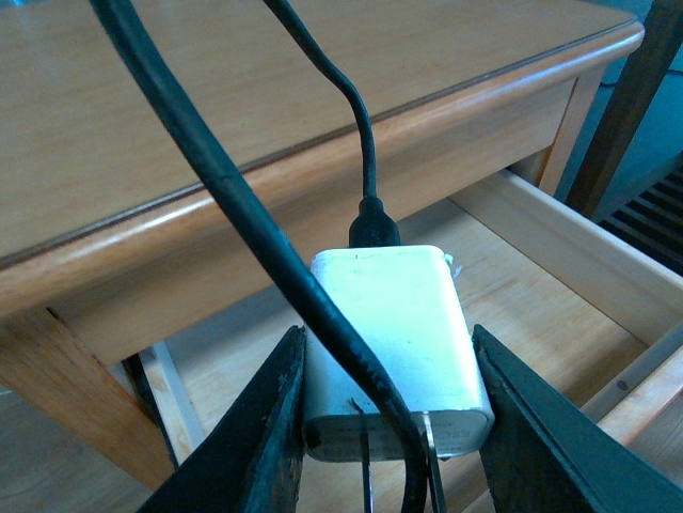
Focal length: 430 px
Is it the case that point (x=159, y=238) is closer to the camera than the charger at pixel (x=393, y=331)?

No

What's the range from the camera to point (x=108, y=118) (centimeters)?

Looks like 23.8 centimeters.

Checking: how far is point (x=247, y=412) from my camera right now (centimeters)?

The depth is 7.3 centimeters.

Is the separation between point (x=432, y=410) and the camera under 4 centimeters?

No

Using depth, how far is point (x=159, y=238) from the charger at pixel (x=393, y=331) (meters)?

Best guess: 0.135 meters.

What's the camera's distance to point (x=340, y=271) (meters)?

Estimated at 0.103 meters.

